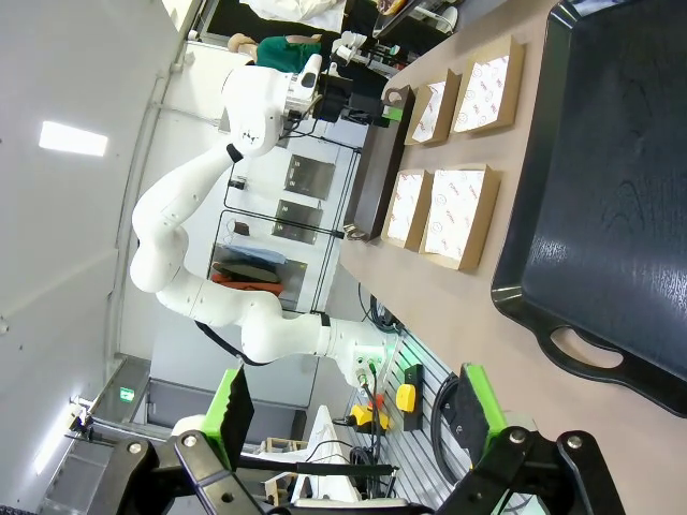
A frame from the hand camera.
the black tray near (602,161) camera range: 30.4 centimeters.
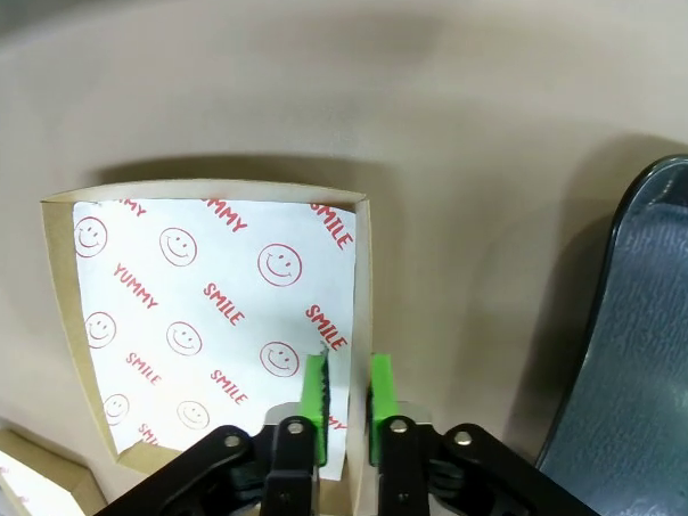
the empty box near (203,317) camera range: 16.3 centimeters.
